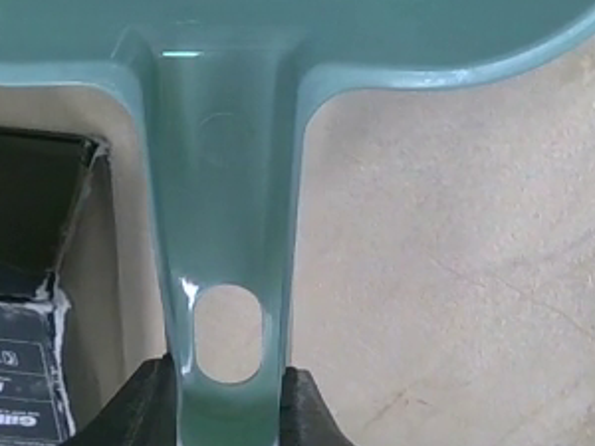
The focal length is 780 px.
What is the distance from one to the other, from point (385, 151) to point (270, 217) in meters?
0.061

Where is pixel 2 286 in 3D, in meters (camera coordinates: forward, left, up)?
(0.151, 0.058, -0.013)

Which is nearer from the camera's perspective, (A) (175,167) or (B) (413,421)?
(A) (175,167)

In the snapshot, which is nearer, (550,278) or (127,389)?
(127,389)

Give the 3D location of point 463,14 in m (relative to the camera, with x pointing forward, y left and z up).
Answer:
(0.130, -0.027, 0.034)

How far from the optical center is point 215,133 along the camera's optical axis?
12.5 centimetres

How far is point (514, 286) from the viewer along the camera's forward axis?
0.219 m

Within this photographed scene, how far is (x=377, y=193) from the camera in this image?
19.6 cm

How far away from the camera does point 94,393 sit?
0.630ft

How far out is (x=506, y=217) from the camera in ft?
0.656

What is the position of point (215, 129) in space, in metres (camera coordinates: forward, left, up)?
(0.125, 0.013, 0.015)

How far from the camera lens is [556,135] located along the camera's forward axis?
181 mm

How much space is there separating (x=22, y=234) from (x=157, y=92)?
57 millimetres

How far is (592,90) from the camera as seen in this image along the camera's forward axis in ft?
0.565

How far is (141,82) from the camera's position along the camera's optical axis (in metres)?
0.116

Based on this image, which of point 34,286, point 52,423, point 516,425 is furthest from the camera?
point 516,425

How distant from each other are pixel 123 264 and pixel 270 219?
0.321ft

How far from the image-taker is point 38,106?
0.182 m

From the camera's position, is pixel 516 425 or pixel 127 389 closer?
pixel 127 389

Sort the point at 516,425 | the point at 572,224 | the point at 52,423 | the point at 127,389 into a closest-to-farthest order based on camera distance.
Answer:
the point at 127,389, the point at 52,423, the point at 572,224, the point at 516,425

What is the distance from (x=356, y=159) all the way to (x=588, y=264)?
0.240 ft

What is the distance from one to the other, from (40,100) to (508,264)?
0.423 feet

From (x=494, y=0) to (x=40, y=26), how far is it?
0.247 feet
